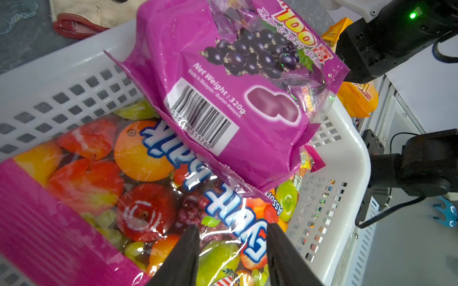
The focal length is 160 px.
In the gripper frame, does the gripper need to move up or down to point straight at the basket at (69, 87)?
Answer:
For pointing at the basket at (69, 87), the required vertical shift in gripper coordinates is up.
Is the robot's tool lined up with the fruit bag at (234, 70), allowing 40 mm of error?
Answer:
No.
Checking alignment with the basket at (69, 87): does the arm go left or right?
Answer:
With respect to the fingers, the basket at (69, 87) is located on the left.
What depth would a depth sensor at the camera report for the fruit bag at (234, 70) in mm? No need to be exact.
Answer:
From the viewpoint of this photo, the fruit bag at (234, 70) is 107 mm away.
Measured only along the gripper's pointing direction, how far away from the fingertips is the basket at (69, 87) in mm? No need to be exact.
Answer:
Only counting the approach direction, the basket at (69, 87) is forward of the fingertip plane by 49 mm.
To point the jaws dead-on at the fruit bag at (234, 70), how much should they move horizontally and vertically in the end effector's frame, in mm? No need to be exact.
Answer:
The alignment correction needed for the fruit bag at (234, 70) in gripper coordinates is 2 mm right and 79 mm up.
